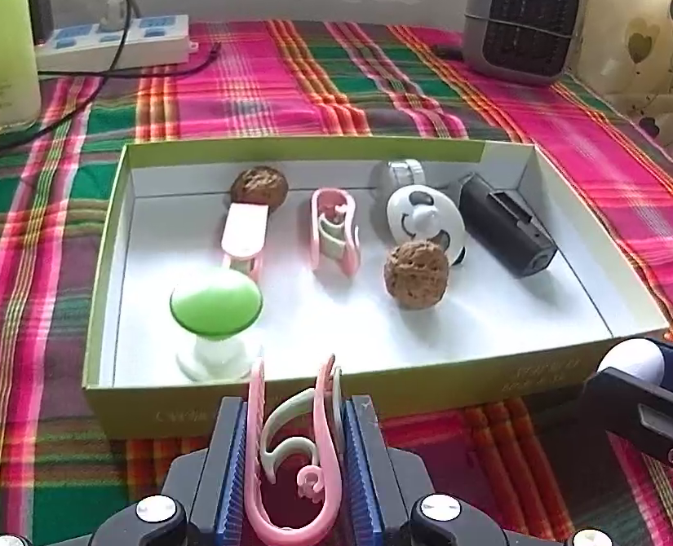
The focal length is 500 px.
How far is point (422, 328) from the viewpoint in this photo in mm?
219

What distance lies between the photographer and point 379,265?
0.796ft

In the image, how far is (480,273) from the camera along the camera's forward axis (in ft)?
0.819

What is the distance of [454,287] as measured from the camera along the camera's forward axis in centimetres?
24.0

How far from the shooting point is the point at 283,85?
376 millimetres

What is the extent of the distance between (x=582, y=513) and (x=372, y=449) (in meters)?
0.127

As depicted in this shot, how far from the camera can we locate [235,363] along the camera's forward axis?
18.7 cm

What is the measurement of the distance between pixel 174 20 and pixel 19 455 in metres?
0.405

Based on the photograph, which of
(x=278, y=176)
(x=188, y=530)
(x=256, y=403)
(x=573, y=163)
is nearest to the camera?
(x=188, y=530)

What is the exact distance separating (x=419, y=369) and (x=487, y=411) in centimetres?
5.3

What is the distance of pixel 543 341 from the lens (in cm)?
22.3

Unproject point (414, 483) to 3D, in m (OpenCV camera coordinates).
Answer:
(0.015, 0.039, 0.087)

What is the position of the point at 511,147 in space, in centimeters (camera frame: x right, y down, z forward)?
(10.7, -7.6, 28.5)

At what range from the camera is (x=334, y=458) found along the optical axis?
0.352 feet

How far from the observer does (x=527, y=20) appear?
41.4 cm

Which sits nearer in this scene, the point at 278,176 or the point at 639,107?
the point at 278,176

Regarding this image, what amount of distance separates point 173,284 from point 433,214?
0.409 ft

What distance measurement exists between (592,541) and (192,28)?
53.5cm

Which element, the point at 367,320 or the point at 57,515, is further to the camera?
the point at 367,320

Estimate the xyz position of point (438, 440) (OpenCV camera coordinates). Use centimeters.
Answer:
(4.0, 6.4, 18.2)

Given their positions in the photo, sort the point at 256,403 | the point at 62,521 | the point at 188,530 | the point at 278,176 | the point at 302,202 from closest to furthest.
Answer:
the point at 188,530, the point at 256,403, the point at 62,521, the point at 278,176, the point at 302,202

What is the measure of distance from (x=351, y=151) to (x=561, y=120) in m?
0.265
